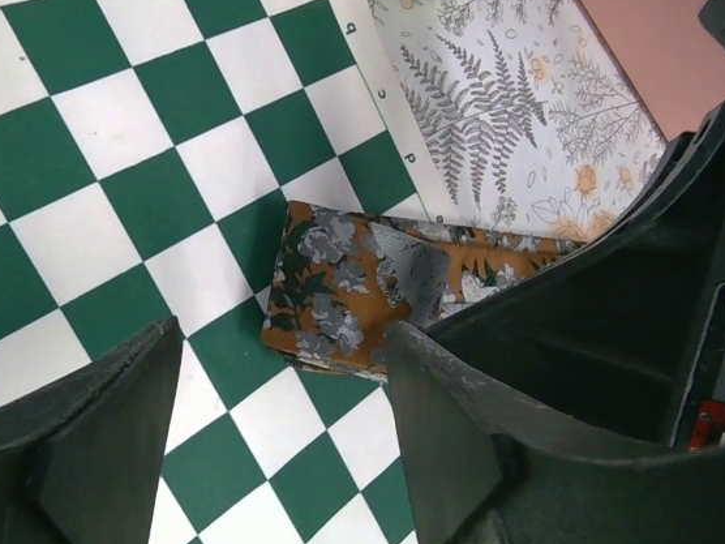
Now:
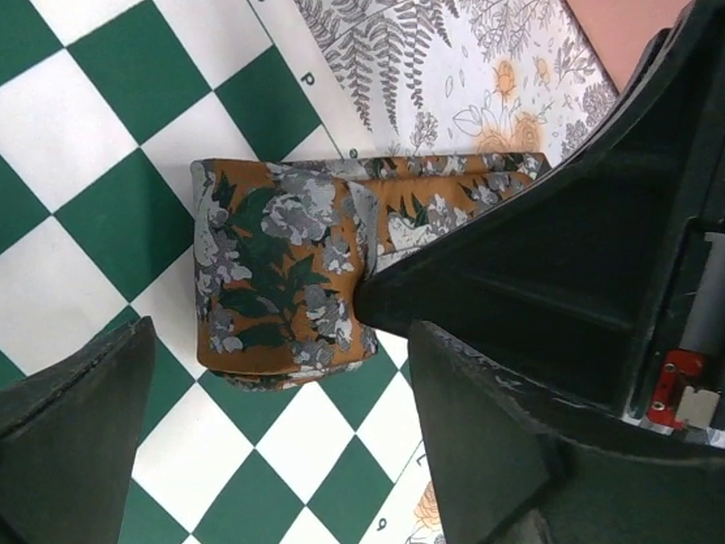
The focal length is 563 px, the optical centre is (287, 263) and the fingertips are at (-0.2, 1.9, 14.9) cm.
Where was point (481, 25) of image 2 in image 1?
[567, 134]
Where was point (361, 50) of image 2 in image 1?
[457, 141]
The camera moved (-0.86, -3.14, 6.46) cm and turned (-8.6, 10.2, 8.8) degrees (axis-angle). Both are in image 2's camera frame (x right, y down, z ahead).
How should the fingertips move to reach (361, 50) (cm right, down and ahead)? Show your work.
Match in image 1: (457, 141)
Lens distortion: small
With the camera's turn undone = (457, 141) rotated by (8.6, -10.2, -8.8) degrees = (331, 37)
Shift in x = 331 - 361 = -30 px
Pixels from centre = 331 - 287 = 44 px
Depth = (focal length · move right - pixels from centre · move ahead) / shift = (563 · (-0.86) - 44 · 6.46) / (-30) = (-484.18 - 284.24) / (-30) = -768.42 / (-30) = 25.6 cm
Right of the camera = (x - centre x) · depth / focal length = (361 - 287) · 25.6 / 563 = 3.4 cm
Down from the camera = (y - centre y) · depth / focal length = (50 - 263) · 25.6 / 563 = -9.7 cm
From the fingertips = (right, down, depth) - fingertips = (3.4, -9.7, 25.6) - (-0.2, 1.9, 14.9) = (3.6, -11.6, 10.7) cm
Between the fingers? no
